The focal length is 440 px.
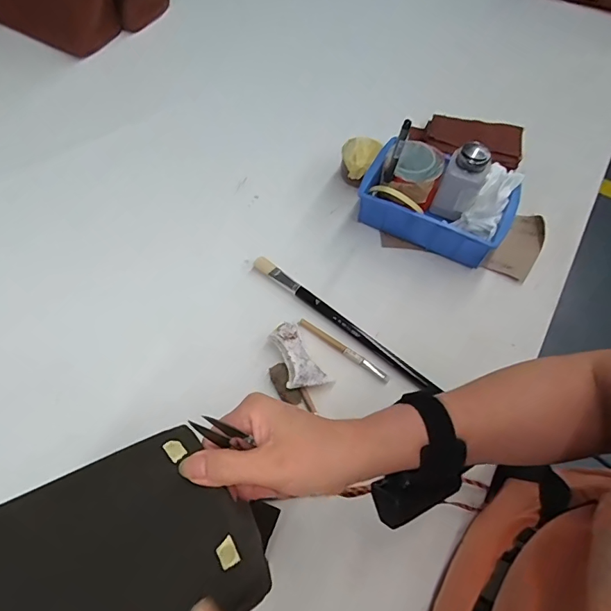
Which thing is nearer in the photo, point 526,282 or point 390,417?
point 390,417

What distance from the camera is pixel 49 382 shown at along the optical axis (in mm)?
786

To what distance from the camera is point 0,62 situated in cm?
77.2

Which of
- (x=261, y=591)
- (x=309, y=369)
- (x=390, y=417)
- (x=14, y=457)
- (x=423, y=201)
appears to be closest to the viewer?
(x=261, y=591)

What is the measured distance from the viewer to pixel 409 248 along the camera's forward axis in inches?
24.64

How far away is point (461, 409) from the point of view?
32.7 centimetres

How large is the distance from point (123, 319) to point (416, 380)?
1.861ft

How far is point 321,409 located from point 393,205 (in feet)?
0.915

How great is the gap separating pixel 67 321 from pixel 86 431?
0.207 m

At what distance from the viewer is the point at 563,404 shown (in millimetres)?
324

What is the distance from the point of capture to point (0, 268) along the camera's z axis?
2.502 ft

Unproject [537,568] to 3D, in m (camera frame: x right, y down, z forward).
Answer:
(0.155, 0.176, 0.296)

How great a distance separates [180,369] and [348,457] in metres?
0.618

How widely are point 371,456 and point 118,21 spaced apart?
925 millimetres

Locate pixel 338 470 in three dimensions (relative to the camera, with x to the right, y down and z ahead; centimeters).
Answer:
(2.1, 10.5, 27.9)

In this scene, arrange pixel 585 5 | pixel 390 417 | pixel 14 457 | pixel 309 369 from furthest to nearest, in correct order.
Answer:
pixel 585 5 → pixel 14 457 → pixel 309 369 → pixel 390 417

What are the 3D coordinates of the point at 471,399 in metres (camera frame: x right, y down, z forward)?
(0.127, 0.072, 0.336)

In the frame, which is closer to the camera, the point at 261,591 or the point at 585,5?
the point at 261,591

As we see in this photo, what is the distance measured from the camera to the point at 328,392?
506 millimetres

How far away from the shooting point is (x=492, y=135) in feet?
2.370

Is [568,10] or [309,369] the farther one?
[568,10]

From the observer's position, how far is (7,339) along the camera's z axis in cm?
76.2

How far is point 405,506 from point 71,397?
0.685 m
